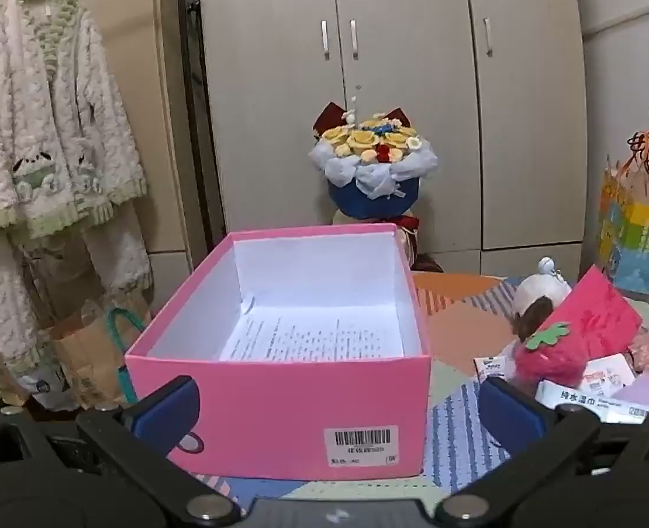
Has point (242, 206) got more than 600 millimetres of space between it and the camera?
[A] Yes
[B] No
A
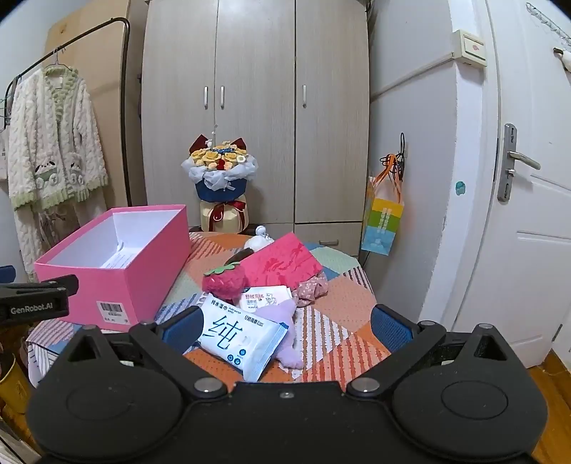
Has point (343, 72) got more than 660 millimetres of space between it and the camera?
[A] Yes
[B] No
A
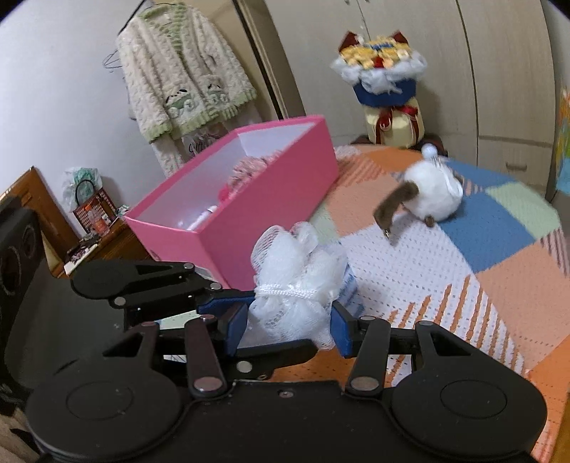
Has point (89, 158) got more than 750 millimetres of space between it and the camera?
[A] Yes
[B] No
A
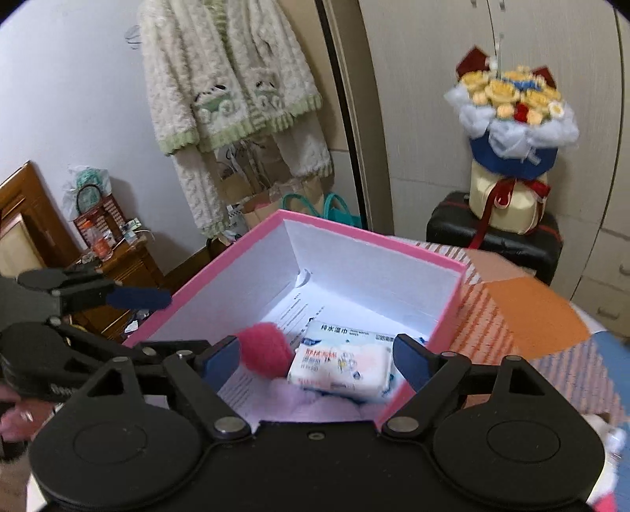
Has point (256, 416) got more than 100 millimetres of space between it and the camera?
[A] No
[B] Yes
B
